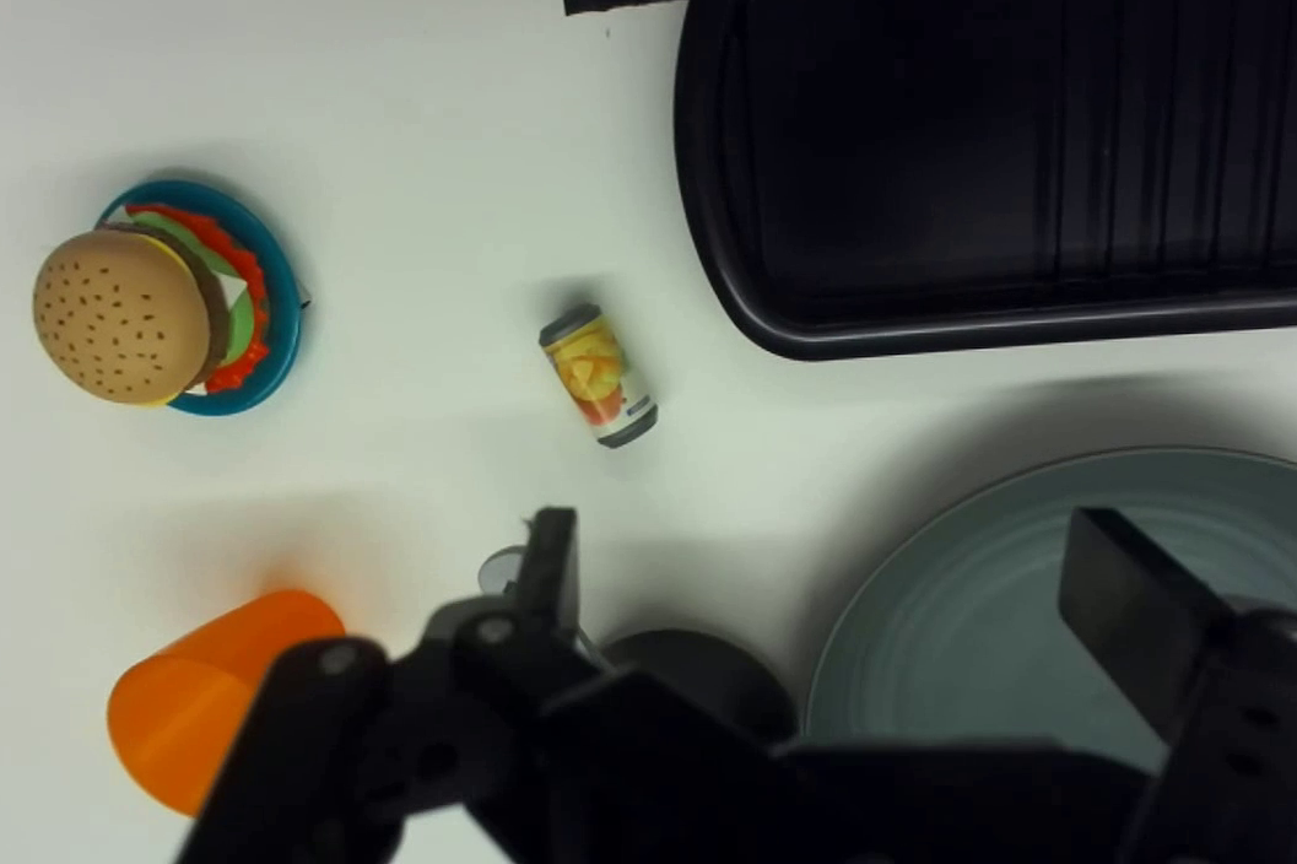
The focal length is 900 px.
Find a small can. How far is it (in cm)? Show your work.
Position in the image: (609, 393)
Opposite edges: (563, 315), (635, 437)
Span in pixels = sqrt((635 - 563)^2 + (437 - 315)^2) = 142 px
True span ≈ 5.4 cm
Depth = focal length * true span / span in pixels = 900 * 5.4 / 142 = 34.2 cm
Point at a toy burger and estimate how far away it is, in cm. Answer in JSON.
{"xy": [167, 297], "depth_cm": 32.2}
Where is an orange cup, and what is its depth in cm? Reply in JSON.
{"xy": [183, 694], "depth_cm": 39.8}
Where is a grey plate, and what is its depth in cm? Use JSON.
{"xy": [958, 663], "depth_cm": 37.8}
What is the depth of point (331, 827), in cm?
8.4
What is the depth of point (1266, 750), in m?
0.086
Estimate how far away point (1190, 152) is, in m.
0.307
